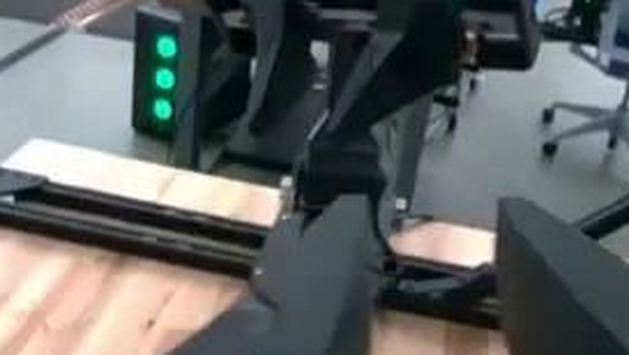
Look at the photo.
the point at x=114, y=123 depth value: 115.9 inches.
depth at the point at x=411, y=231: 34.6 inches.
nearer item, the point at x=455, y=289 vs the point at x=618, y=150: The point at x=455, y=289.
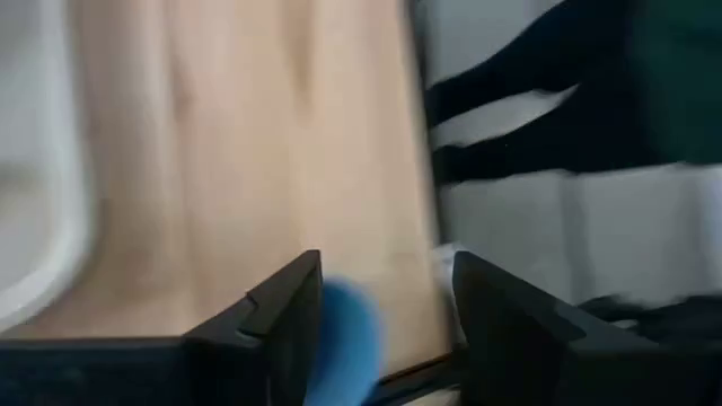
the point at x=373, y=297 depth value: 13.8 inches.
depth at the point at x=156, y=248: 10.5 inches.
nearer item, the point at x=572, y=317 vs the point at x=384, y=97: The point at x=572, y=317.
